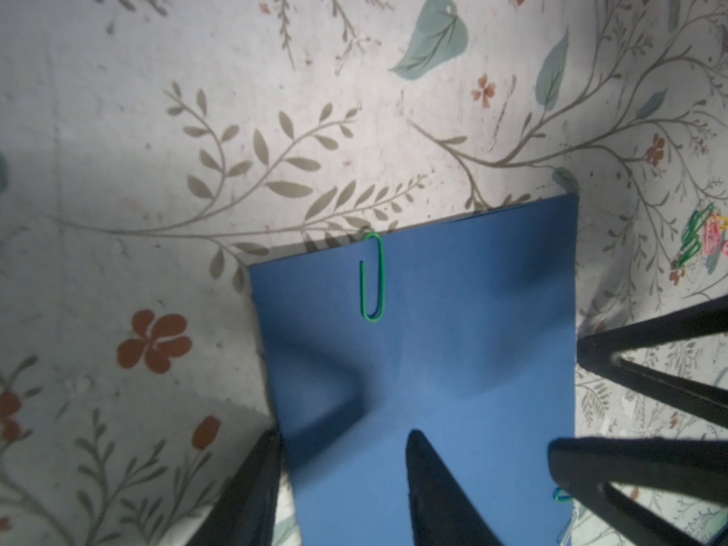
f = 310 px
At what distance from the camera does the spot at x=326, y=115 appear? Reply in plain English. In this image, the depth of the spot at x=326, y=115 is roughly 0.090m.
For the spot at x=151, y=511 and the spot at x=21, y=168, whose distance to the camera is larger? Reply in plain English. Between the spot at x=21, y=168 and the spot at x=151, y=511, the one that lies farther from the camera is the spot at x=151, y=511.
From this vantage point, how far off is the spot at x=511, y=287? Reply in plain English. Measured from the camera, the spot at x=511, y=287 is 0.136m away.
Could you check which is nearer to the camera, the spot at x=200, y=275 or the spot at x=445, y=89? Reply in plain English. Of the spot at x=445, y=89 and the spot at x=200, y=275, the one nearer the lens is the spot at x=200, y=275.
Along the viewing direction, how far away is the spot at x=423, y=182? Reply in plain English. The range from the camera to the spot at x=423, y=182 is 0.109m.
Calculate the distance from the spot at x=21, y=168 to the spot at x=423, y=182. Reply in plain English. A straight line from the spot at x=21, y=168 to the spot at x=423, y=182 would be 0.107m long.
